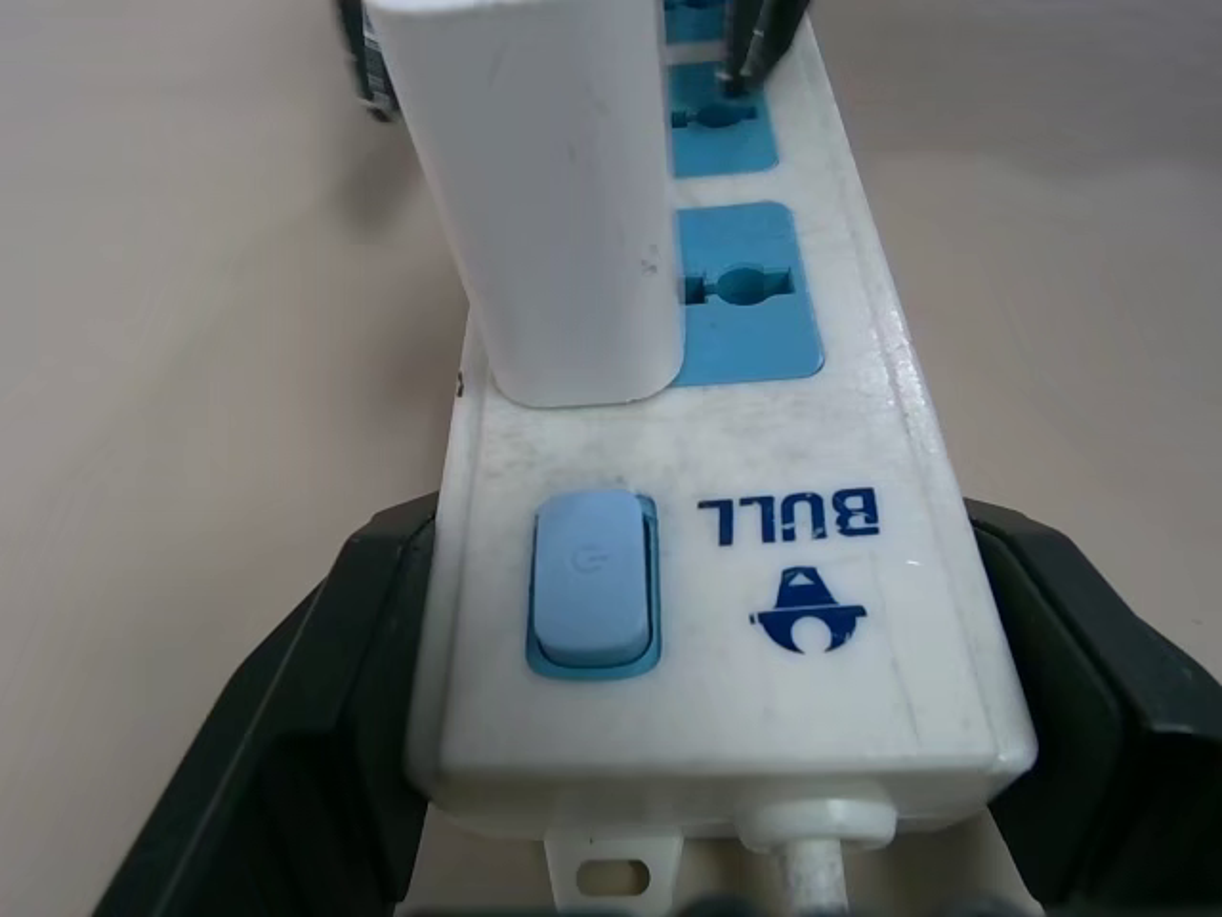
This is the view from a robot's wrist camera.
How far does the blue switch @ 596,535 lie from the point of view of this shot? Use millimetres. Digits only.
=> 77
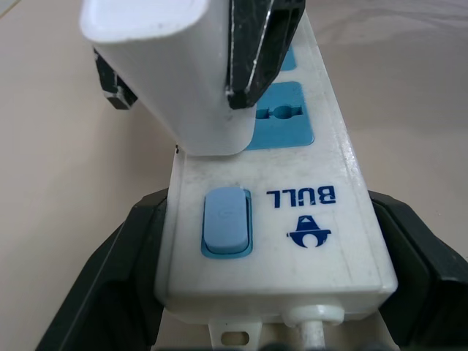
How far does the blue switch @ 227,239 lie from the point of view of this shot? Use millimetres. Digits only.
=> 72
